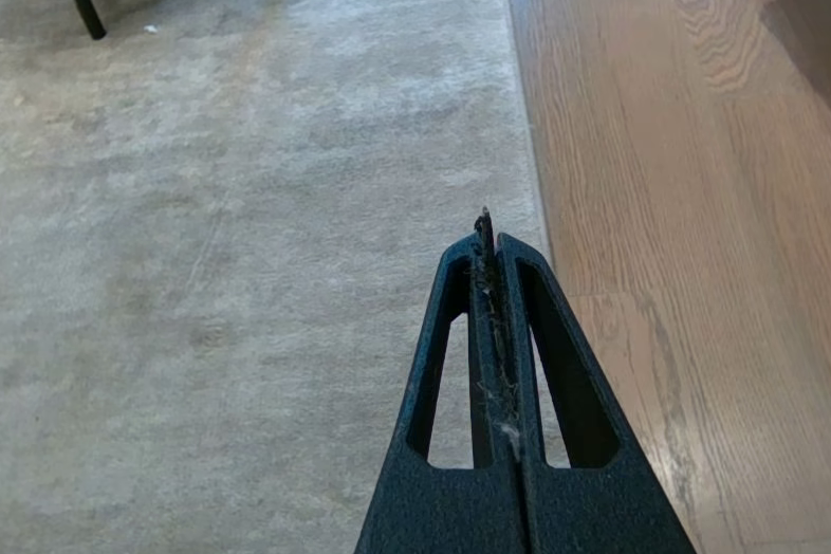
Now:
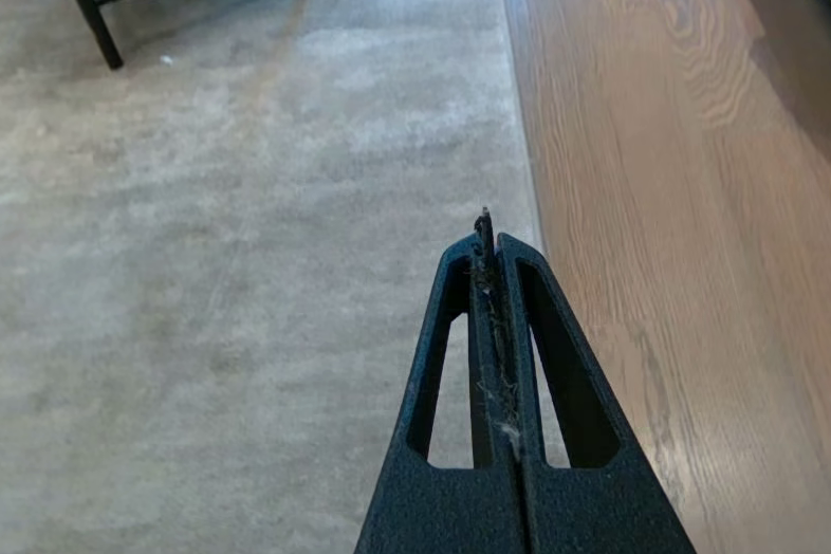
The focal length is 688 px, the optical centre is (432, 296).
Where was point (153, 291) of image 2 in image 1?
[131, 262]
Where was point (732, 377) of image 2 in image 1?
[746, 349]
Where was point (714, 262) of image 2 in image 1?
[725, 229]
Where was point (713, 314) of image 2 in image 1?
[725, 283]
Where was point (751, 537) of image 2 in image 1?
[769, 518]
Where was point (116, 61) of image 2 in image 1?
[99, 31]
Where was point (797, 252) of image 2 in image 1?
[814, 218]
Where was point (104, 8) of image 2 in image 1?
out of view
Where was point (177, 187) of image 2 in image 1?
[158, 157]
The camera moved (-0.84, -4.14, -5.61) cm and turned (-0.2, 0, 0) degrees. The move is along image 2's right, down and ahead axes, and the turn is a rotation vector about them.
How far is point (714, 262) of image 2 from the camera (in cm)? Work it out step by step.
Same point in image 1: (725, 229)
Lens distortion: small
Without the rotation = (725, 229) rotated by (0.2, 0, 0) degrees = (725, 227)
Shift in y = 227 - 262 = -35 px
Pixels from centre = 227 - 296 = -69 px
Depth = (focal length × move down - pixels from centre × move ahead) / shift = (688 × (-4.14) - (-69) × (-5.61)) / (-35) = (-2848.32 - 387.09) / (-35) = -3235.41 / (-35) = 92.4 cm
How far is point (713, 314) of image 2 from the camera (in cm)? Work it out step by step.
Same point in image 1: (725, 283)
Lens distortion: small
Without the rotation = (725, 283) rotated by (0.2, 0, 0) degrees = (725, 281)
Shift in y = 281 - 314 = -33 px
Pixels from centre = 281 - 296 = -15 px
Depth = (focal length × move down - pixels from centre × move ahead) / shift = (688 × (-4.14) - (-15) × (-5.61)) / (-33) = (-2848.32 - 84.15) / (-33) = -2932.47 / (-33) = 88.9 cm
